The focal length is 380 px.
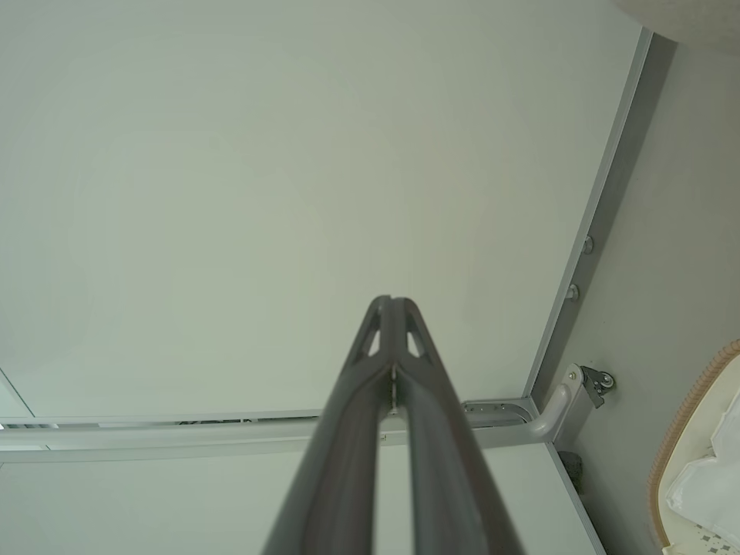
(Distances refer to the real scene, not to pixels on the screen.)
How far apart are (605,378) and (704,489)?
307mm

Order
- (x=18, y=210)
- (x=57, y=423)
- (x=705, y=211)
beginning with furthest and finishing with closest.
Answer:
(x=57, y=423) > (x=18, y=210) > (x=705, y=211)

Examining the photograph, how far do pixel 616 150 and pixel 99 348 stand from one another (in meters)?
0.999

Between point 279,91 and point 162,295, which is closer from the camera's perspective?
point 279,91

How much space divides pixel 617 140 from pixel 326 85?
46.4cm

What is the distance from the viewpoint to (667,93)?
21.99 inches

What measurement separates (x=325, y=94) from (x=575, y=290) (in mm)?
640

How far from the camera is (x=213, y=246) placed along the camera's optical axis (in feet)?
2.129

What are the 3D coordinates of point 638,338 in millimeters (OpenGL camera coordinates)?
(464, -106, -636)

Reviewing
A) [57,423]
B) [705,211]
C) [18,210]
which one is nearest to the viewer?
[705,211]

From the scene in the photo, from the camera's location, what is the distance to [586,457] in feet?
2.589

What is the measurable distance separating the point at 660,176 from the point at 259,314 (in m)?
0.729

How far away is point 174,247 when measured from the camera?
64.3 centimetres

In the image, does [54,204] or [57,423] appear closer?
[54,204]

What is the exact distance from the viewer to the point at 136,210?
0.602m

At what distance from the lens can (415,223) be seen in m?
0.654

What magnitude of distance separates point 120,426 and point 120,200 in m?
0.506

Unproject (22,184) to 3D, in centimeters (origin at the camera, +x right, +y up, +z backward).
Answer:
(-52.4, 14.0, -56.5)

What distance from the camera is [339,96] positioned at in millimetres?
541

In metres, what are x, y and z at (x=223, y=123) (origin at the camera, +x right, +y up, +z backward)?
(-0.213, 0.223, -0.550)

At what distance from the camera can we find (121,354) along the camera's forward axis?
2.468ft

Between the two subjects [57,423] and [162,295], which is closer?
[162,295]

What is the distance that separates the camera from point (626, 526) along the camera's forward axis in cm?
66.7
